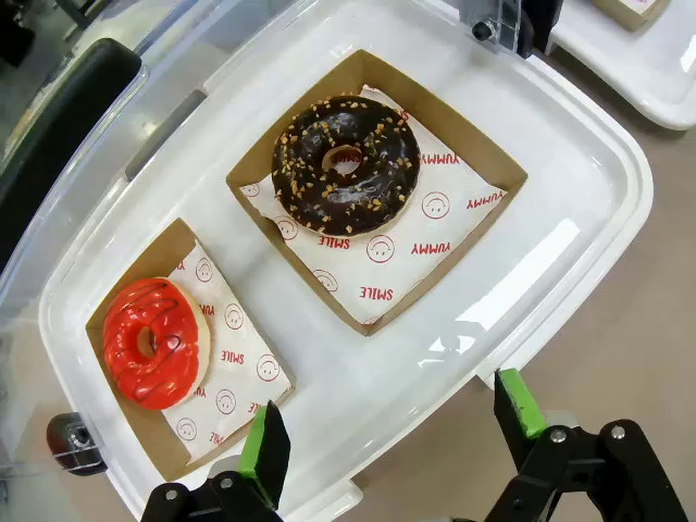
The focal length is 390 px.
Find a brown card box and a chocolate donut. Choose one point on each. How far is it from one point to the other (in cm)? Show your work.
Brown card box: pixel (361, 70), depth ≈ 24.5 cm
Chocolate donut: pixel (346, 165), depth ≈ 23.7 cm
Gap across the image ≈ 7.2 cm
Depth gap = 24.5 - 23.7 = 0.8 cm
Distance = √(gap across the image² + depth gap²) = √(7.2² + 0.8²) = 7.2 cm
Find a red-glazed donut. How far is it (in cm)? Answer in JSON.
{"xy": [158, 381], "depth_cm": 24.4}
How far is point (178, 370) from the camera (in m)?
0.243
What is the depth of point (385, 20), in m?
0.270
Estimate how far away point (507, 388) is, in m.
0.125
